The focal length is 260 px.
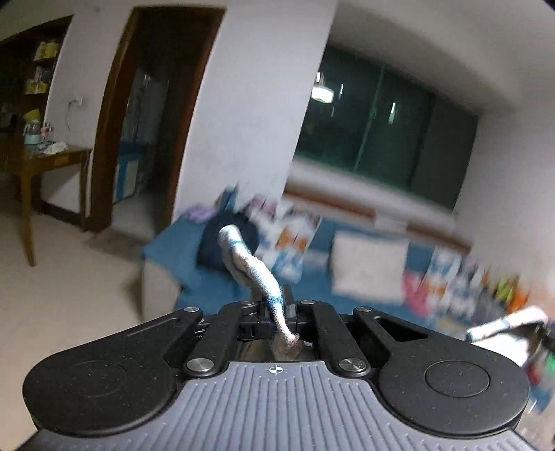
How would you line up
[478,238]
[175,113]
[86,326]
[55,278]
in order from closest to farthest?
[86,326] → [55,278] → [478,238] → [175,113]

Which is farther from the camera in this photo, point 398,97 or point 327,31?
point 398,97

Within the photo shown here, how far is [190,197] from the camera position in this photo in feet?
6.056

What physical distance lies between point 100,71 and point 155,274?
1.805 metres

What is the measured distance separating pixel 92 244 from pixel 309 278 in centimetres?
177.4

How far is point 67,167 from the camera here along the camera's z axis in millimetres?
1710

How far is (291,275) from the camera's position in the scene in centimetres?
156.7

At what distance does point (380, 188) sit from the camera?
232.8 cm

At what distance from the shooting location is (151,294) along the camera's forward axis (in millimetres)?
1124

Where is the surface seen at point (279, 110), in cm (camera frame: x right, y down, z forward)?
(2.0, -80.3, 164.8)

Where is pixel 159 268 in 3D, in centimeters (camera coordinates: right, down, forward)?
(-52.1, 18.0, 106.8)

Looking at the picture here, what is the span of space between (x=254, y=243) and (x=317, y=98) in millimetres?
1604

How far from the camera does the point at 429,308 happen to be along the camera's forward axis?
158.2 centimetres

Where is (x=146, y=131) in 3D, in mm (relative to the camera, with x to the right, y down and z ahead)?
(-1886, -1398, 3235)

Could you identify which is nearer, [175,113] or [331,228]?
[331,228]

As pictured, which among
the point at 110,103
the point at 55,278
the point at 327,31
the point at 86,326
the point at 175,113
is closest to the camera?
the point at 86,326

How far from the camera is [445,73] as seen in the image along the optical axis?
70.34 inches

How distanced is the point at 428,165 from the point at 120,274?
304.0 centimetres

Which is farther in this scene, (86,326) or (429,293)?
(429,293)

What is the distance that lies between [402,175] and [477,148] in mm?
1074

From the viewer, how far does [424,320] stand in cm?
143.6

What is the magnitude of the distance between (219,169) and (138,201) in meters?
1.740

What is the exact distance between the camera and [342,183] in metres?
2.298
